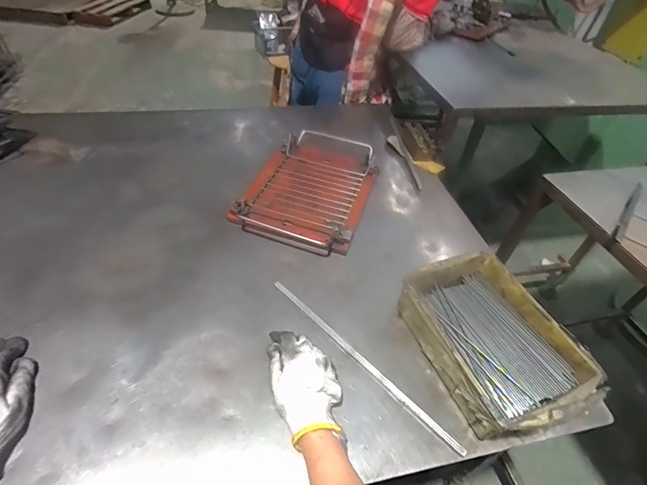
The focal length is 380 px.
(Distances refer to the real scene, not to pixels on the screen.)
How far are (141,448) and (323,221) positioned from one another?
0.47 metres

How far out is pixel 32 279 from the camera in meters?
0.62

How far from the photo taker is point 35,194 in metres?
0.77

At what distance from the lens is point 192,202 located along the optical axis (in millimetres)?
756

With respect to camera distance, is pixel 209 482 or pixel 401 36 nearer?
pixel 209 482

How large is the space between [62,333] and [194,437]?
10.07 inches

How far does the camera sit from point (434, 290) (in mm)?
613

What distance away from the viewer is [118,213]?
0.75m

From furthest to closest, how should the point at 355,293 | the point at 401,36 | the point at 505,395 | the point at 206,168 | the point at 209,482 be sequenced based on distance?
1. the point at 401,36
2. the point at 206,168
3. the point at 355,293
4. the point at 505,395
5. the point at 209,482

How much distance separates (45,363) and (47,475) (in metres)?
0.15

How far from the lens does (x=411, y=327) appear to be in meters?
0.60

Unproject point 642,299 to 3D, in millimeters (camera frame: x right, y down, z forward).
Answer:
(1170, 209, 1385)

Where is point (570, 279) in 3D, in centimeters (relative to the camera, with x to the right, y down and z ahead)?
(110.2, 16.4, 169.0)

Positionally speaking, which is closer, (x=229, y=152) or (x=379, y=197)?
(x=379, y=197)

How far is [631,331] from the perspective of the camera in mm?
1400

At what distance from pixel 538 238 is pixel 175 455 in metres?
1.82

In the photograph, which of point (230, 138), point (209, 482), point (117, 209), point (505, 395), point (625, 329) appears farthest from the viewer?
point (625, 329)

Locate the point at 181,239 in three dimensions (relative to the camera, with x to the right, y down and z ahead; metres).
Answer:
(-0.256, -0.005, 0.681)

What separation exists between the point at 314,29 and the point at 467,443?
1164mm

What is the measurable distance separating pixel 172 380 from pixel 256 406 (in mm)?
121

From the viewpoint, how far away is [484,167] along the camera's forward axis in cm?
223.7

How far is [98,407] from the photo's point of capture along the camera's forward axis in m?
0.48

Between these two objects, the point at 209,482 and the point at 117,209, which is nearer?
the point at 209,482
